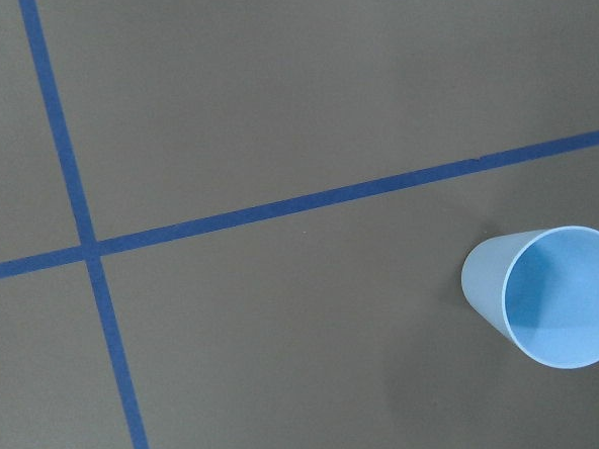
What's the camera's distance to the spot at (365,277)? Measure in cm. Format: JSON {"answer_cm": 32.6}
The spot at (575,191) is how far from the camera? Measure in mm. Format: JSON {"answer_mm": 332}
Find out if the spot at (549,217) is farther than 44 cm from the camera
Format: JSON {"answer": false}
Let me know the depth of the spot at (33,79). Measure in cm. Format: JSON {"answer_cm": 30.4}
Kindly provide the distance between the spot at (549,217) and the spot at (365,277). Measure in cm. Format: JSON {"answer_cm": 13.9}
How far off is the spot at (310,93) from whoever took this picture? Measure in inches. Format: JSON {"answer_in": 12.4}
